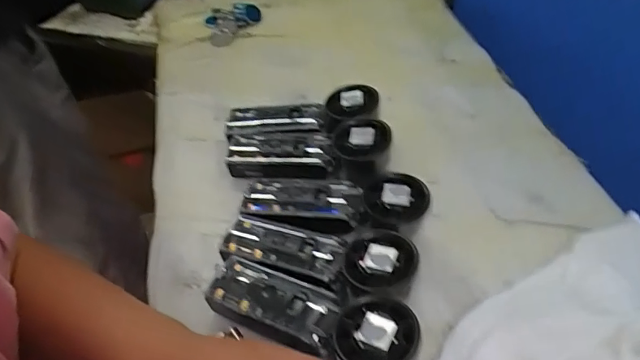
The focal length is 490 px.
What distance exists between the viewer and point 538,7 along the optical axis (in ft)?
2.681

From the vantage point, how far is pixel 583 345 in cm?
33.8

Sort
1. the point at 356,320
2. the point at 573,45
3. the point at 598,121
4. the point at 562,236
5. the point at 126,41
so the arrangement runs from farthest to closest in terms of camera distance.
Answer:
1. the point at 598,121
2. the point at 573,45
3. the point at 126,41
4. the point at 562,236
5. the point at 356,320

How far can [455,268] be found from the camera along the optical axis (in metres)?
0.429

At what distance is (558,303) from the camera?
36.7 centimetres

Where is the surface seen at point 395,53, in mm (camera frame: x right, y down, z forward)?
(107, -181, 691)

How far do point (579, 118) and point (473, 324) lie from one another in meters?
0.883

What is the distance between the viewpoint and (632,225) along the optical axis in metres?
0.441

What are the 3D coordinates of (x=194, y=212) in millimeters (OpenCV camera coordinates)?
(-125, 32, 484)

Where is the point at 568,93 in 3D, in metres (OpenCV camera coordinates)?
(0.523, -0.182, 1.025)

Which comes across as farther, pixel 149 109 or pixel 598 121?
pixel 149 109

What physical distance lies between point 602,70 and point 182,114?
82.8 cm

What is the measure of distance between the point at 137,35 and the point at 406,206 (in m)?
0.579

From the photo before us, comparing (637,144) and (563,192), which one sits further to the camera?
(637,144)

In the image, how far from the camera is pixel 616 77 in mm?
974

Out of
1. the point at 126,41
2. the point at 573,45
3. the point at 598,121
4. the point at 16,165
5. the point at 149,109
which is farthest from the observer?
the point at 149,109

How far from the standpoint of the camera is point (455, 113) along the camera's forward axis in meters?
0.601

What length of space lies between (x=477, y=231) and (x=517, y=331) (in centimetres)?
12.0

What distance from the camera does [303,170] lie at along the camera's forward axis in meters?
0.464

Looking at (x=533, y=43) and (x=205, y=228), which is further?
(x=533, y=43)

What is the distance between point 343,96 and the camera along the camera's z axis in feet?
1.649

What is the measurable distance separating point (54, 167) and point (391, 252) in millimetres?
550

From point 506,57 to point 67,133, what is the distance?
2.626 feet
